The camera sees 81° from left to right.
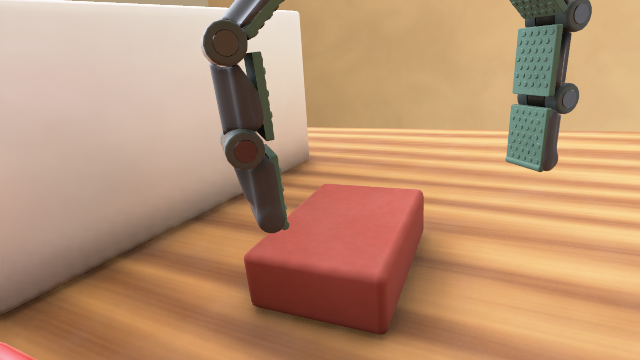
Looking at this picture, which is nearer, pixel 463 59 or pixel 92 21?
pixel 92 21

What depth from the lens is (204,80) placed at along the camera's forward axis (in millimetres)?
371

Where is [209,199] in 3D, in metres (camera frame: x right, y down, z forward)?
(-0.116, 0.021, 0.398)

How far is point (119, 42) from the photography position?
29.7cm

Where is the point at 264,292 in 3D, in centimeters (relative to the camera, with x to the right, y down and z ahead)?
(-3.4, 6.9, 23.3)

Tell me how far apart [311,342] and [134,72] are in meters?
0.252

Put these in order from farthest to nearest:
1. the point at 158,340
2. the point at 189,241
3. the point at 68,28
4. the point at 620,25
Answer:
the point at 620,25, the point at 189,241, the point at 68,28, the point at 158,340

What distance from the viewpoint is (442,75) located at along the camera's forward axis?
2193 millimetres

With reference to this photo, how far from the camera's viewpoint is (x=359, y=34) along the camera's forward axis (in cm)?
232.6

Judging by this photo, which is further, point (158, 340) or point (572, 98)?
point (158, 340)

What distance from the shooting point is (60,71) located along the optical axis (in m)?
0.265

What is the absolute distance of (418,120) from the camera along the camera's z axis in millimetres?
2342

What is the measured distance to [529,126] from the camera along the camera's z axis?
20.4 cm

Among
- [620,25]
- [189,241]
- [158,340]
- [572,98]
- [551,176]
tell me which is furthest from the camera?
[620,25]

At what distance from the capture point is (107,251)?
0.312 metres

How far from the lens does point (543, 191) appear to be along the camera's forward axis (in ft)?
1.232

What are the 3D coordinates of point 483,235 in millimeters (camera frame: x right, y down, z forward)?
(132, 45, 305)

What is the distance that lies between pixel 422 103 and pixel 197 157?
2.107 metres

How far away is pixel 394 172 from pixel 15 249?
1.218 ft

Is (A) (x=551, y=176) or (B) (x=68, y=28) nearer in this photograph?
(B) (x=68, y=28)

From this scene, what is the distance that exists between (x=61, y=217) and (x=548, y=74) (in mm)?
328

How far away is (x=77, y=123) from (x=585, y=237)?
0.392 metres

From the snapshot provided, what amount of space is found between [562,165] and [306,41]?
2.274m
